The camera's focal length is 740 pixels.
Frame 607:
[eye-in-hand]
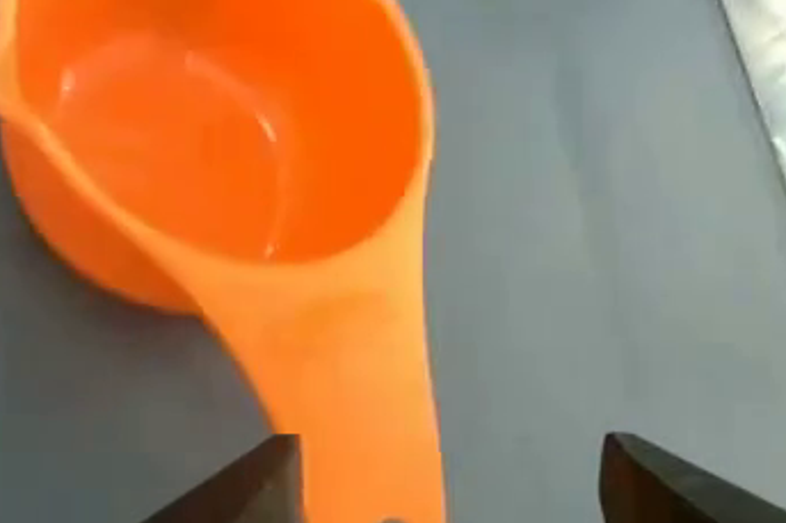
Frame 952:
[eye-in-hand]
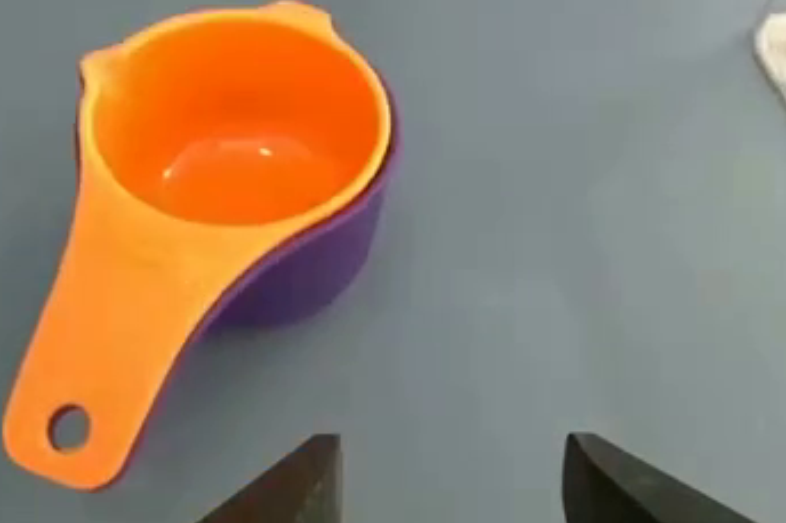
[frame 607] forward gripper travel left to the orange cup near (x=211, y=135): 0.098 m.
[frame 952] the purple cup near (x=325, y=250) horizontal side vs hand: Left.
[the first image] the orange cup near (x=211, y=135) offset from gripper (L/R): Left by 0.060 m.
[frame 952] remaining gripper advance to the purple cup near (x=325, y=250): 0.109 m.
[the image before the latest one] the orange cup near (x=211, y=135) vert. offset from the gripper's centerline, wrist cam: Up by 0.042 m.
